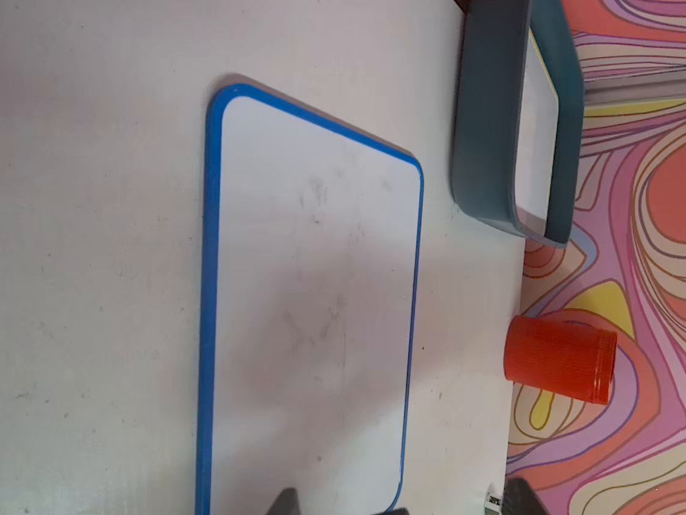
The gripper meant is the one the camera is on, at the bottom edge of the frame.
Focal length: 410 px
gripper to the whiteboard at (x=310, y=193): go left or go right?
Left
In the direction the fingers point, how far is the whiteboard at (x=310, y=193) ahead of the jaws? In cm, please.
19.1 cm
